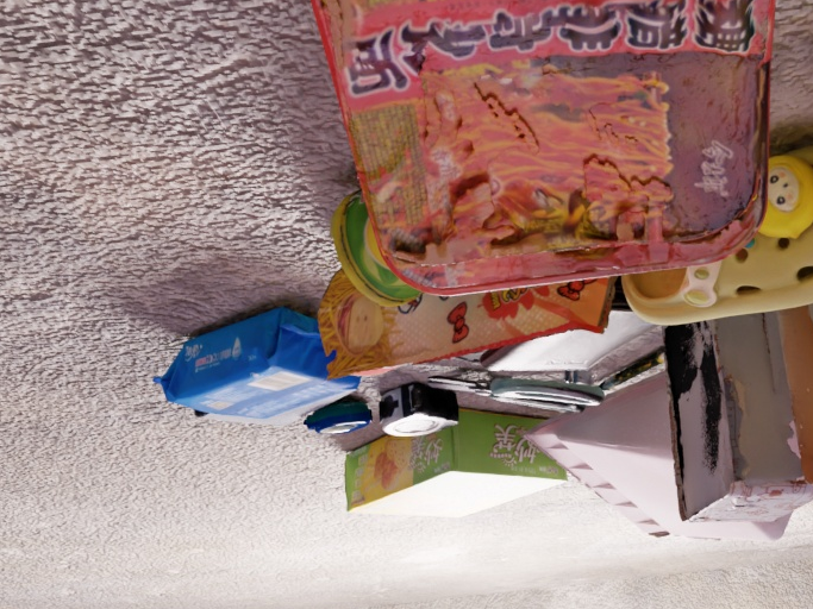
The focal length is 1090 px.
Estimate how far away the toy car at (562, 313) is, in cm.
80.4
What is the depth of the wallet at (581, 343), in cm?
77.0
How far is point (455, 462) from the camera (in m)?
1.16
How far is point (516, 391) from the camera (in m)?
1.00
